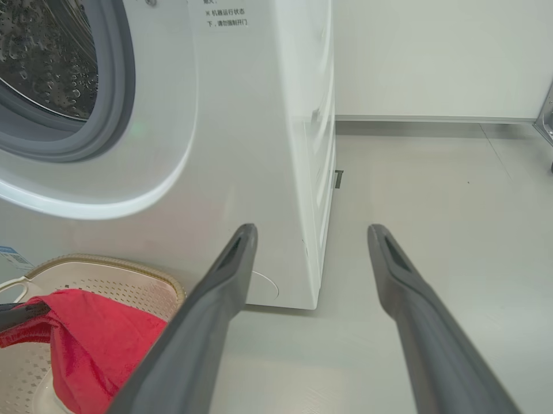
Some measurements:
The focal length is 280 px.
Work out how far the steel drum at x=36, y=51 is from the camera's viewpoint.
488 mm.
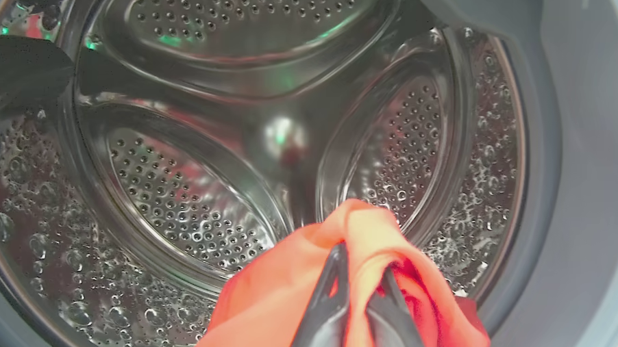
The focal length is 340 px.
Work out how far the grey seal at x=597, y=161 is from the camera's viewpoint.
110 mm.
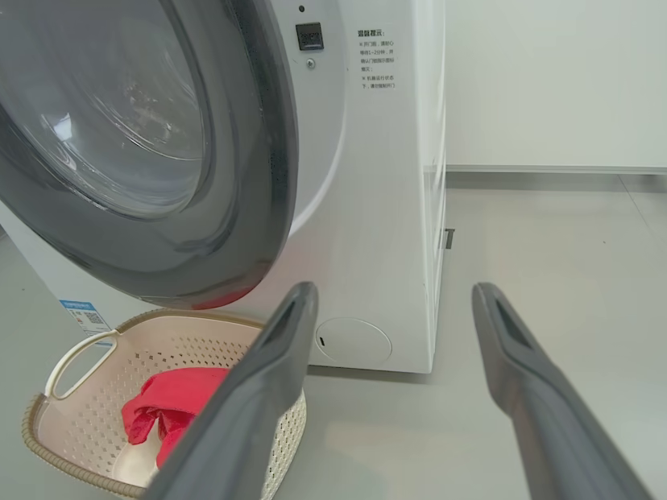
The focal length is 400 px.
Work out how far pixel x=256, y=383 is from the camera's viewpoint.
72 mm.
